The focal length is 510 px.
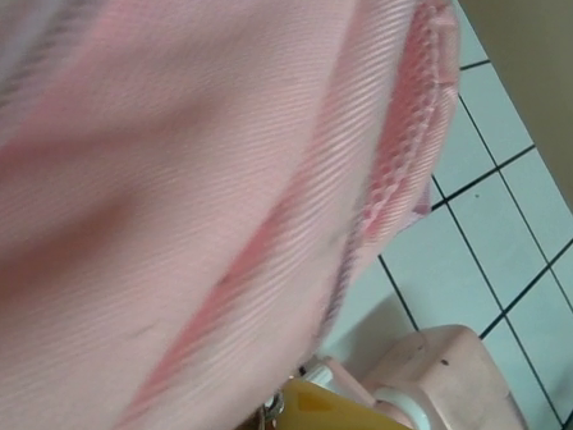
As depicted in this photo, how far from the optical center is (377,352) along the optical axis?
31.8 cm

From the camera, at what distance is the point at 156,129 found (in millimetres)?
59

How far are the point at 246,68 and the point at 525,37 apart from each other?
2.043 feet

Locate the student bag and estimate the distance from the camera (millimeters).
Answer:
(101, 232), 53 millimeters

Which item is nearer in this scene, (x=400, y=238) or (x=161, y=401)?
(x=161, y=401)

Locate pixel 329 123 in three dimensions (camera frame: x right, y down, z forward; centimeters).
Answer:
(0.6, -1.2, 6.9)

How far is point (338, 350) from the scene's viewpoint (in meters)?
0.300

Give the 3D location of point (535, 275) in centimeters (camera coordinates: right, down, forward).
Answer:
(21.9, 5.4, 45.9)

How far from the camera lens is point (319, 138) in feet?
0.224

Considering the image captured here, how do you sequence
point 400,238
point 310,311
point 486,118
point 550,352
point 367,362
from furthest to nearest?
1. point 486,118
2. point 550,352
3. point 400,238
4. point 367,362
5. point 310,311

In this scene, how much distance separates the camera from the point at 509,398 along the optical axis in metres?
0.289

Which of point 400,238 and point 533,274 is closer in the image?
point 400,238

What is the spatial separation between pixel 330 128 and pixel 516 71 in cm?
61.9

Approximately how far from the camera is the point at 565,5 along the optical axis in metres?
0.559

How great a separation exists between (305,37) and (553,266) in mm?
486

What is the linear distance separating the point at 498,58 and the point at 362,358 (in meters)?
0.457

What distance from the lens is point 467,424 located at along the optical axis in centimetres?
26.4

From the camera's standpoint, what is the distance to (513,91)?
0.616 meters
